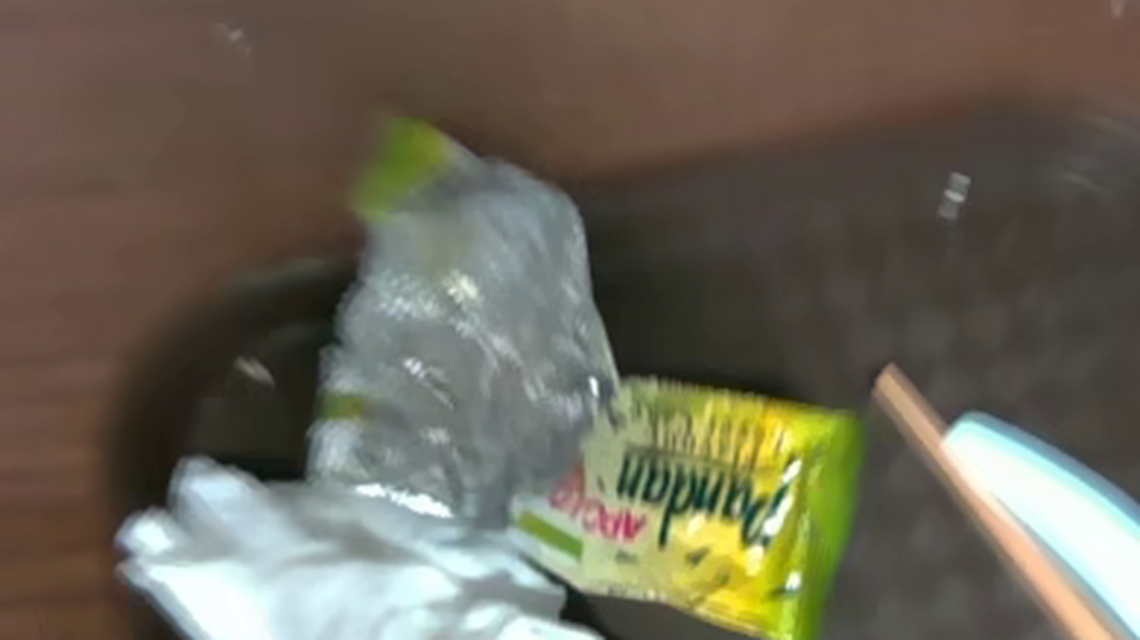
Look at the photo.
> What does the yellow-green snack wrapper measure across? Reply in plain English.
The width of the yellow-green snack wrapper is 7.0 cm.
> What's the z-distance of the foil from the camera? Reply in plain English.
Measured from the camera, the foil is 22.1 cm away.
